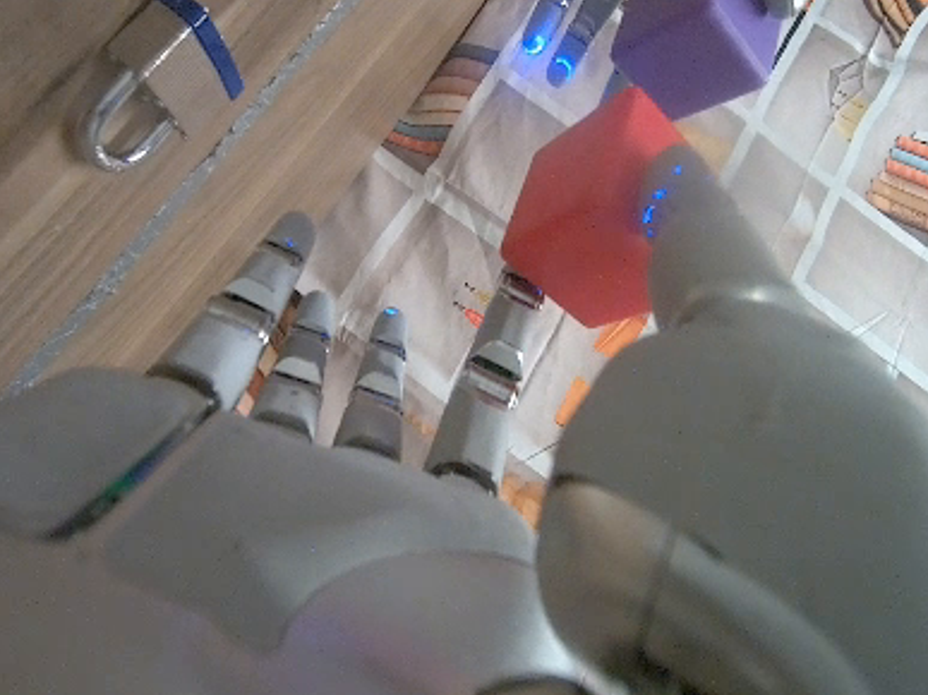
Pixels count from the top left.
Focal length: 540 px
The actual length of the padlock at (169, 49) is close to 7 cm.
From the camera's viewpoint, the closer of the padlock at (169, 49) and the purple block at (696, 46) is the purple block.
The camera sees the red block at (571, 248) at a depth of 13 cm.
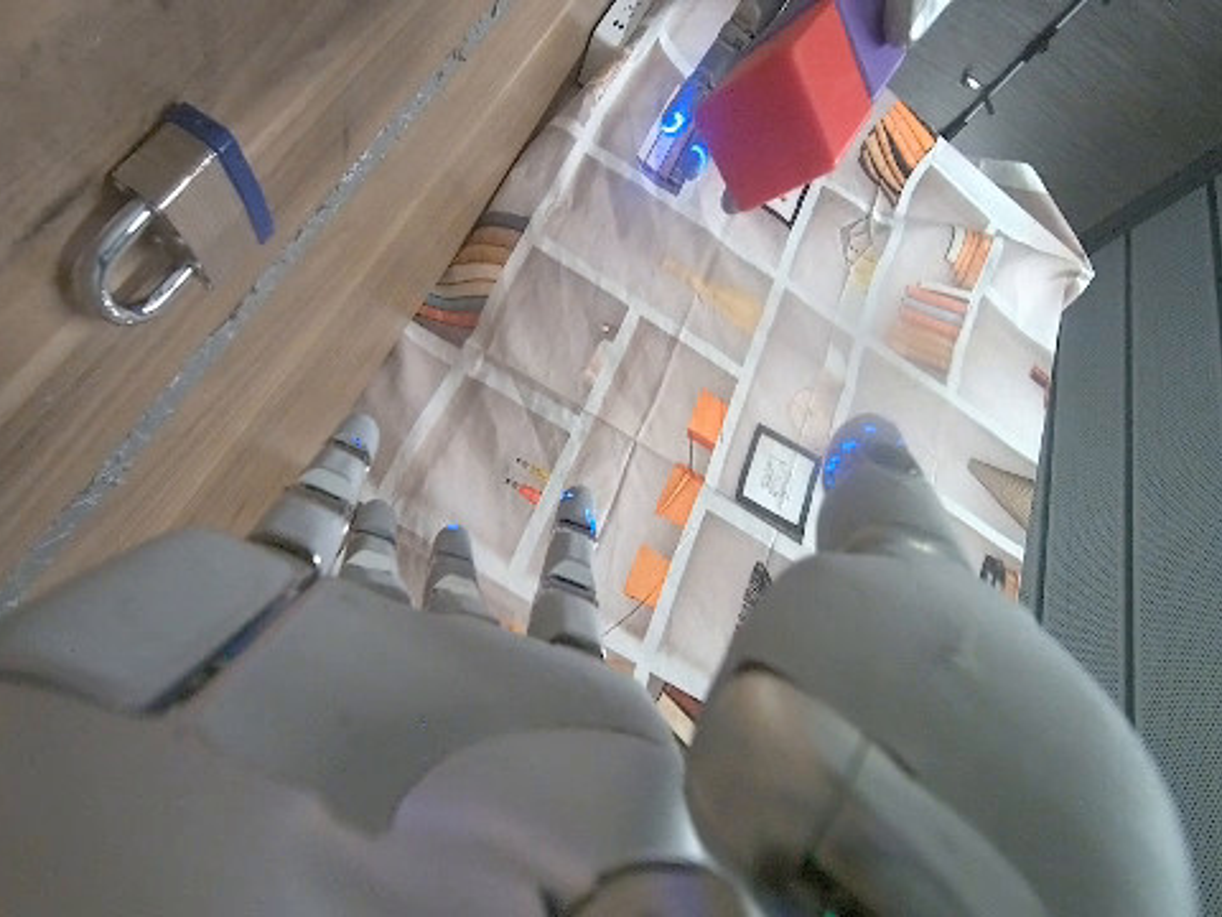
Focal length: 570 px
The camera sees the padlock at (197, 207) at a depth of 21 cm.
